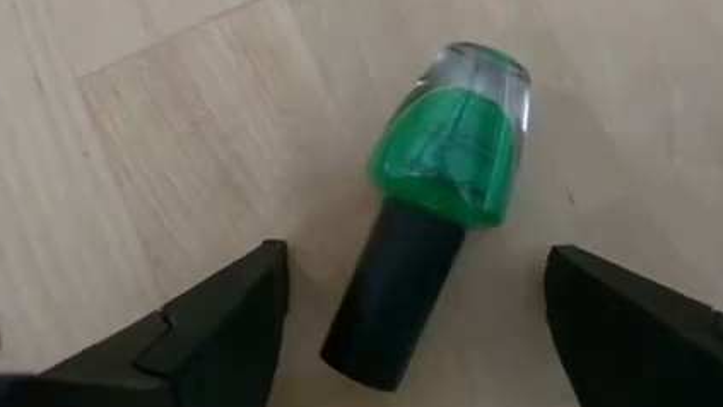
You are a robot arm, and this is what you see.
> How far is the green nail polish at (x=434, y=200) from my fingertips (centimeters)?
Roughly 2.1 cm
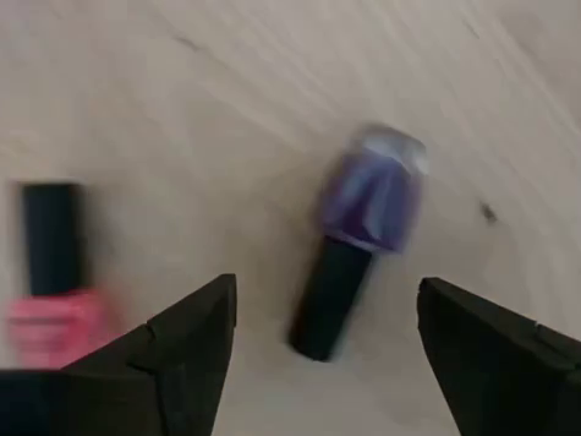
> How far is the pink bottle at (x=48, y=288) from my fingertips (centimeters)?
Roughly 7.4 cm
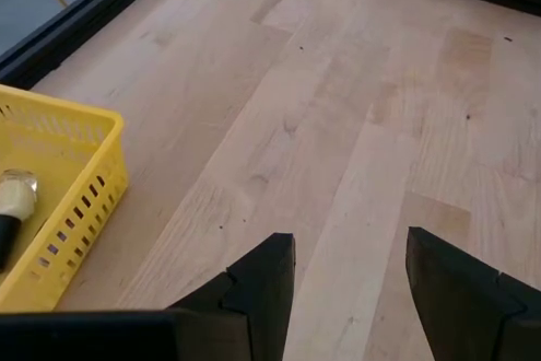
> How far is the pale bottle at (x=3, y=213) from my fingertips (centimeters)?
Roughly 21.0 cm
